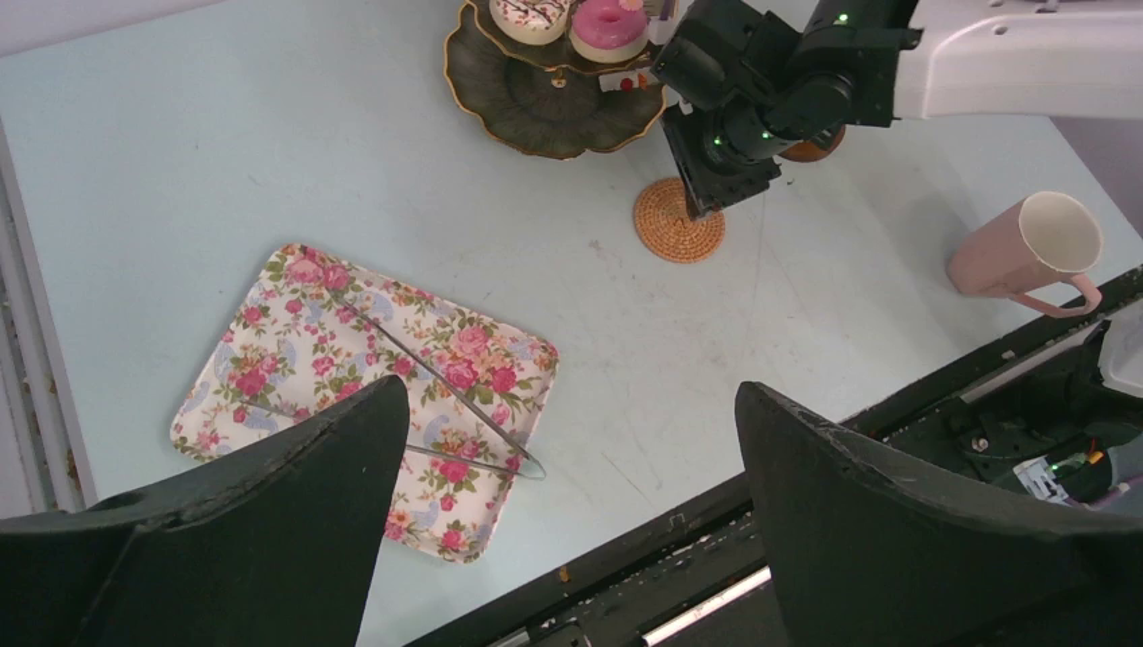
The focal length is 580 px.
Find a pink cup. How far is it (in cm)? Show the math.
Pixel: (1034, 250)
Edge pixels: (1019, 302), (1048, 191)
Span in pixels = √((1048 − 1019)² + (302 − 191)²) = 115 px
Actual span ≈ 11.1 cm
Distance = focal length × actual span ÷ span in pixels = 580 × 11.1 ÷ 115 = 56.0 cm
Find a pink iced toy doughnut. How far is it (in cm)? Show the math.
Pixel: (608, 27)
Edge pixels: (572, 31), (646, 31)
Span in pixels = 646 − 572 = 74 px
Actual span ≈ 6.5 cm
Distance = focal length × actual span ÷ span in pixels = 580 × 6.5 ÷ 74 = 50.9 cm
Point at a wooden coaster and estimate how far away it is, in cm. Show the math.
Pixel: (680, 239)
Edge pixels: (641, 195), (712, 252)
Span in pixels = √((712 − 641)² + (252 − 195)²) = 91 px
Actual span ≈ 9.8 cm
Distance = focal length × actual span ÷ span in pixels = 580 × 9.8 ÷ 91 = 62.5 cm
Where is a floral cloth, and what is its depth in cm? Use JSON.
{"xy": [299, 353], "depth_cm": 54.0}
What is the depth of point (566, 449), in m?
0.54
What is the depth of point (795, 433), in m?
0.11
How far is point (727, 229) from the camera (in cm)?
62.1
